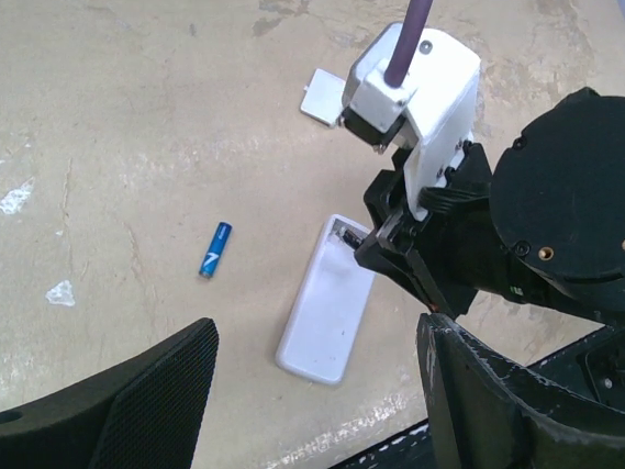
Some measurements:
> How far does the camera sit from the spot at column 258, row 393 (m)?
0.350 m
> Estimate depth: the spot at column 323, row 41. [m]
0.447 m
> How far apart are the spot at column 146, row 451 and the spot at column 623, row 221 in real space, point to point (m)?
0.129 m
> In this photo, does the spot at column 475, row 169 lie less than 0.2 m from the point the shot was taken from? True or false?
false
